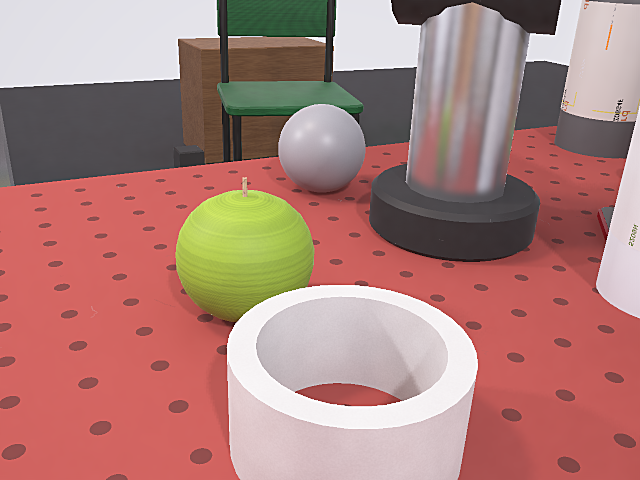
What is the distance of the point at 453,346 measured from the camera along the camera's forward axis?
25.1cm

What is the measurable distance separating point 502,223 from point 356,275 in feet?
0.343

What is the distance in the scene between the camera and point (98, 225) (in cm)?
46.5

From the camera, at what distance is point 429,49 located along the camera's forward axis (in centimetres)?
41.4

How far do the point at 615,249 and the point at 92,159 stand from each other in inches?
110.13

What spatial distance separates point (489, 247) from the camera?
42.5cm

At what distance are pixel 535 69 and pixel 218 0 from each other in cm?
435.4

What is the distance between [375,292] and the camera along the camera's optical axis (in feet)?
0.950

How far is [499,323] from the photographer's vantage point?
360mm

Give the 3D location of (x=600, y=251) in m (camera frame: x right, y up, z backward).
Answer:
(0.203, -0.008, -0.456)

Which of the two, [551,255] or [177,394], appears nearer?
[177,394]

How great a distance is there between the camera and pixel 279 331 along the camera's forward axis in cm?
27.5

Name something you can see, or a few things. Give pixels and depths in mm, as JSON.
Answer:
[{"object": "ball", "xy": [321, 148], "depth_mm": 500}]

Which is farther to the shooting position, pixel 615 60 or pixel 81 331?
pixel 615 60

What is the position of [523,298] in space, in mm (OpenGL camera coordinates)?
(126, -36, -388)

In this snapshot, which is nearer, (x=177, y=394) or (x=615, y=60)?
(x=177, y=394)

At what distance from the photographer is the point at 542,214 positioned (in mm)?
518

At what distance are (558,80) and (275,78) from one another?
3306 mm
